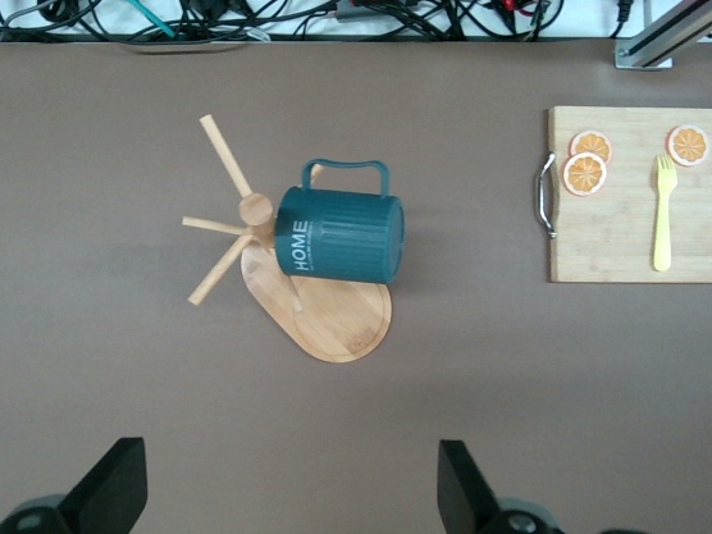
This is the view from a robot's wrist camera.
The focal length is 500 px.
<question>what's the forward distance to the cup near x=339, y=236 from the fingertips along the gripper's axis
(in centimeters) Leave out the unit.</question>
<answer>25.2</answer>
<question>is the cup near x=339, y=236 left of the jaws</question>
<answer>no</answer>
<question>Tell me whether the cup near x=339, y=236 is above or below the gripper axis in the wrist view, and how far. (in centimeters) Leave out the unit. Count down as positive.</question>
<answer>-7.8</answer>
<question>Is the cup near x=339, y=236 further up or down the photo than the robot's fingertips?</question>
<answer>up</answer>
